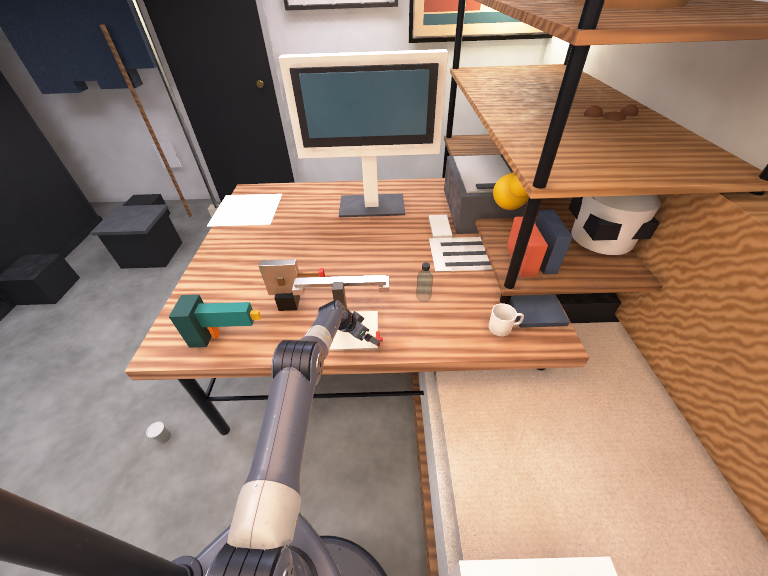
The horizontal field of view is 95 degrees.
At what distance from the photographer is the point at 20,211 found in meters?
2.690

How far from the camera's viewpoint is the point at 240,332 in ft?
4.607

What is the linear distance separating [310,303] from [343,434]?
808 mm

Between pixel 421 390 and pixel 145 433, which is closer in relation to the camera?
pixel 421 390

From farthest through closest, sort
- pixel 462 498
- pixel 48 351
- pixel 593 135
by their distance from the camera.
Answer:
1. pixel 48 351
2. pixel 593 135
3. pixel 462 498

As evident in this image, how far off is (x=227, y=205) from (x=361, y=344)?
1.382 m

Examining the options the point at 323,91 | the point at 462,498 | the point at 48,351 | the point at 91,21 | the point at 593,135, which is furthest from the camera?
the point at 91,21

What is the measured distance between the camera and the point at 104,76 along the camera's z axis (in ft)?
8.916

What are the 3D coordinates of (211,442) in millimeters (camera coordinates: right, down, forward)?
(-915, 819, 1860)

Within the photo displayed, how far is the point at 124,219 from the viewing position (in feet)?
9.157

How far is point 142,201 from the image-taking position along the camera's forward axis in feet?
10.899

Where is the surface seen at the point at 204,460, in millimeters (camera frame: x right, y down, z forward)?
(-918, 882, 1794)

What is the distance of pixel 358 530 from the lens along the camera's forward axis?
1558 mm

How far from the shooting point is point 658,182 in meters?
1.124

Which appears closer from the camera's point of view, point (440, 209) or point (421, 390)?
point (421, 390)

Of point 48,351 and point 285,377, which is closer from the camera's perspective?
point 285,377

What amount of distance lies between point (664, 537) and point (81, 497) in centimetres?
239.6

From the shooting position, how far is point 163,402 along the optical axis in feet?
6.682

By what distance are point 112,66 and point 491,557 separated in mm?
3814

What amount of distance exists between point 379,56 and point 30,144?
305.5cm

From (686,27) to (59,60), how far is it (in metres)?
3.802

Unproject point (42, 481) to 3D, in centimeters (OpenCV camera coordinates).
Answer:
(-169.4, 96.0, 174.0)

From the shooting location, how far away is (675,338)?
4.450 ft
